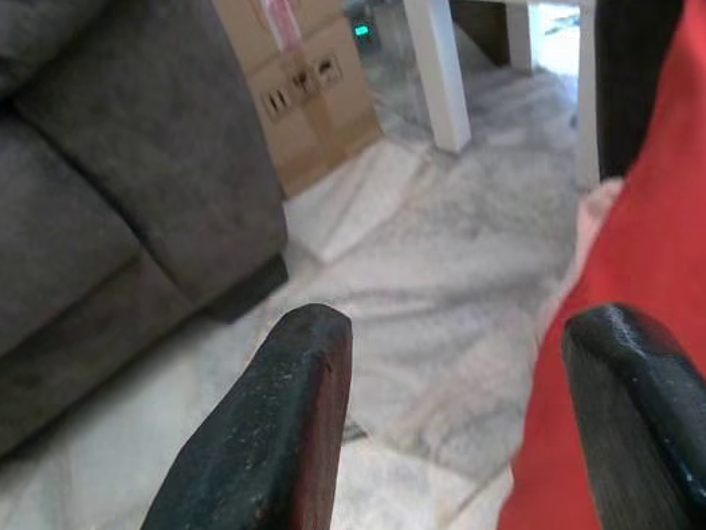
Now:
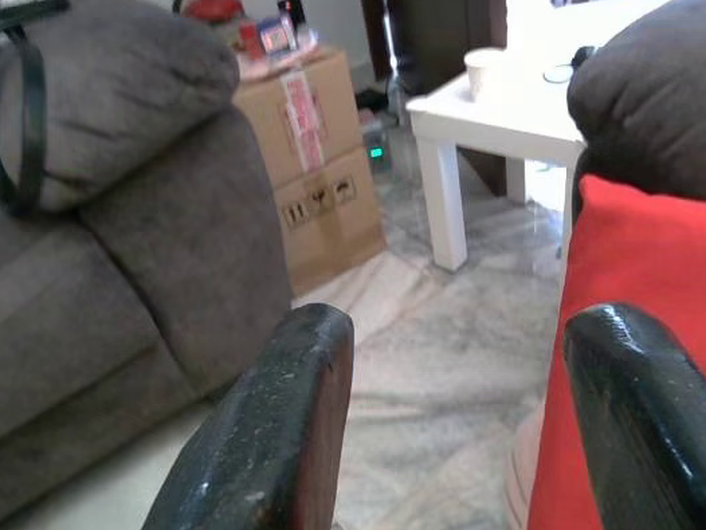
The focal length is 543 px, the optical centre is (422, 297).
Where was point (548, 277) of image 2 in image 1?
[562, 149]
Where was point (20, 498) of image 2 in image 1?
[29, 424]
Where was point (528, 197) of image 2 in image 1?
[534, 64]
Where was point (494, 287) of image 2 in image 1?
[503, 167]
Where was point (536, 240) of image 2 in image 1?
[546, 111]
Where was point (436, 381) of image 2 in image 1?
[448, 271]
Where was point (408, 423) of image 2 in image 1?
[421, 317]
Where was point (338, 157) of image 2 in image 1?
[317, 31]
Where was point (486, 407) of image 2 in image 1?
[503, 293]
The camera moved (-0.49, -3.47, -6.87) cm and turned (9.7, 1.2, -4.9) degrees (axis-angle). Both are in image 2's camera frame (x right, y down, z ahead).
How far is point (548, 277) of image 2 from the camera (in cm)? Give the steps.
Same point in image 1: (562, 149)
Lens distortion: small
With the camera's turn undone = (562, 149) rotated by (-9.7, -1.2, 4.9) degrees = (554, 256)
Parallax in y = 256 - 277 = -21 px
Pixels from centre = 256 - 297 = -41 px
Depth = (focal length * move down - pixels from centre * move ahead) / parallax = (543 * (-3.47) - (-41) * (-6.87)) / (-21) = (-1884.21 - 281.67) / (-21) = -2165.88 / (-21) = 103.1 cm
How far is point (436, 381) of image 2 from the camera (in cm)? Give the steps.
Same point in image 1: (448, 271)
Lens distortion: small
With the camera's turn undone = (448, 271) rotated by (-9.7, -1.2, 4.9) degrees = (435, 365)
Parallax in y = 365 - 381 = -16 px
Pixels from centre = 365 - 297 = 68 px
Depth = (focal length * move down - pixels from centre * move ahead) / parallax = (543 * (-3.47) - 68 * (-6.87)) / (-16) = (-1884.21 - (-467.16)) / (-16) = -1417.05 / (-16) = 88.6 cm
